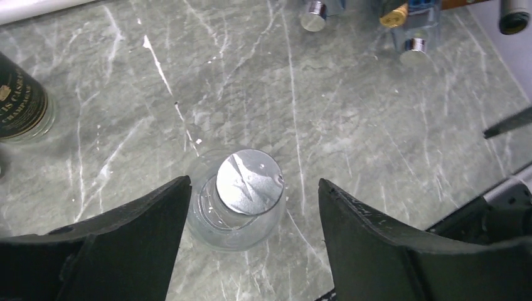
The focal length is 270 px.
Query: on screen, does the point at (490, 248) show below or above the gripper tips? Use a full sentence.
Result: In the image, the point at (490, 248) is below the gripper tips.
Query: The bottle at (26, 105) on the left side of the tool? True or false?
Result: true
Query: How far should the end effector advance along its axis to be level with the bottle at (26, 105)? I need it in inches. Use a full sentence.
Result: Along where the gripper points, the separation between its tips and the bottle at (26, 105) is 5.2 inches.
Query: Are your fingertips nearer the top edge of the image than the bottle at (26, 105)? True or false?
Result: False.
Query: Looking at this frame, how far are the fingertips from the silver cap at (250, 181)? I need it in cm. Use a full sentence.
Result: The gap from the gripper tips to the silver cap at (250, 181) is around 2.1 centimeters.
